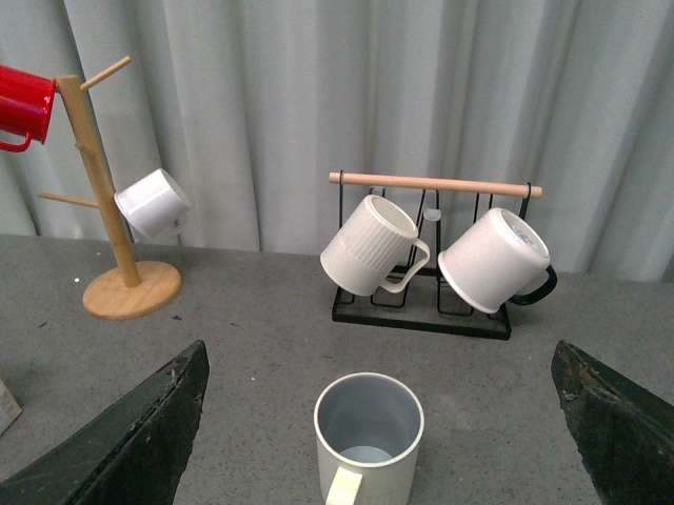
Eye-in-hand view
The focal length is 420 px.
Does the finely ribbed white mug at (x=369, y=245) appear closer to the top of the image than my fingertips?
Yes
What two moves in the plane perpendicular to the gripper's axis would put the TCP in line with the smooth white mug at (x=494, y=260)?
Right: 15.6 cm; down: 15.3 cm
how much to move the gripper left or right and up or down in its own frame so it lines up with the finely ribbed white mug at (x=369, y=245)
Right: 2.6 cm; down: 15.3 cm
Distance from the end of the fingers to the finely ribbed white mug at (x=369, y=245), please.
37.1 cm
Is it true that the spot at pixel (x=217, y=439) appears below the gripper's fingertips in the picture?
Yes
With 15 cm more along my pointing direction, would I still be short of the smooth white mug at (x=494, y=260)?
Yes
